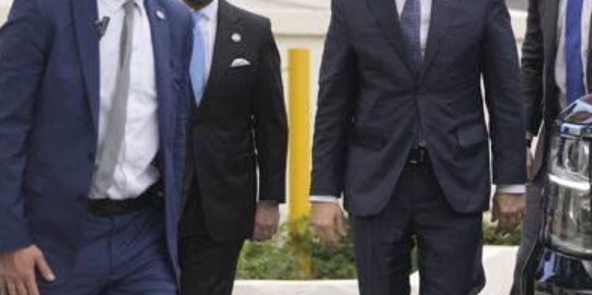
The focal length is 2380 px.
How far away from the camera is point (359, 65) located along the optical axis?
8.14 m

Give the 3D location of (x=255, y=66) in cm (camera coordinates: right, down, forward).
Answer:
(-14, -28, 814)

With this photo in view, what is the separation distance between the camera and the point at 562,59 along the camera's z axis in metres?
8.53

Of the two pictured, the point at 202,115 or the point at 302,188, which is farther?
the point at 302,188

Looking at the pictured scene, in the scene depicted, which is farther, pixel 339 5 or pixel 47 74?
pixel 339 5

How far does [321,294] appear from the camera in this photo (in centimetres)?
988

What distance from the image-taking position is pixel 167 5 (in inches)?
269

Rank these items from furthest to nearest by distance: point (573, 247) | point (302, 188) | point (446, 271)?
point (302, 188), point (446, 271), point (573, 247)

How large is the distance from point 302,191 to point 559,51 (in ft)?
7.65

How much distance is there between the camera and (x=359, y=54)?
810cm

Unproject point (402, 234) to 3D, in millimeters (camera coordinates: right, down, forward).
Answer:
(363, 294, 8050)

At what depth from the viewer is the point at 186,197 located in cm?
799

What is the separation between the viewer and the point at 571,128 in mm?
6547

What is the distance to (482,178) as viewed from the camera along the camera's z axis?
806cm

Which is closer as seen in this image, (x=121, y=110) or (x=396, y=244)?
(x=121, y=110)

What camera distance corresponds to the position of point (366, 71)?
8096 mm

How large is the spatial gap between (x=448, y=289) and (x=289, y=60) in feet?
8.82

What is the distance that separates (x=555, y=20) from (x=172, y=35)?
2178 mm

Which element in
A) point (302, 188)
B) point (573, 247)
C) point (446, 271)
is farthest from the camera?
point (302, 188)

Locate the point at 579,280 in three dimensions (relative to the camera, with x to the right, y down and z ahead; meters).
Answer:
(0.76, 0.36, 6.32)

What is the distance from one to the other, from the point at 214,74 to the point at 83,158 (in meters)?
1.63

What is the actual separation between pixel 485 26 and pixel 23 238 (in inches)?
87.9

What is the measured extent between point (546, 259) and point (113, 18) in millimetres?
1378
